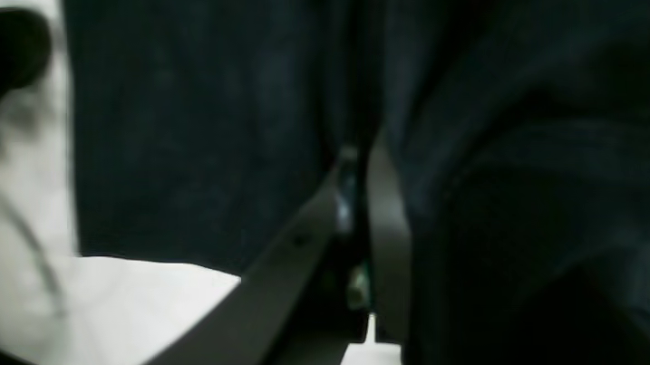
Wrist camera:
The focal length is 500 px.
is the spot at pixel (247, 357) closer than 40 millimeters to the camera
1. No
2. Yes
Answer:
1
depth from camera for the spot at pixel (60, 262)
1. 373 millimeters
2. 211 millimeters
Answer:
1
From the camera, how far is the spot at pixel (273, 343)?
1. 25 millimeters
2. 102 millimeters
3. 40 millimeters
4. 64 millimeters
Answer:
4
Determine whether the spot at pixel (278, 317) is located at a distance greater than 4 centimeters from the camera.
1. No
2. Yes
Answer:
2
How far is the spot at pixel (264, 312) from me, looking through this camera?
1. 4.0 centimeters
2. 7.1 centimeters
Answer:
2
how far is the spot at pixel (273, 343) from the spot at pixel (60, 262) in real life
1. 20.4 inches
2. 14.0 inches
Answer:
2
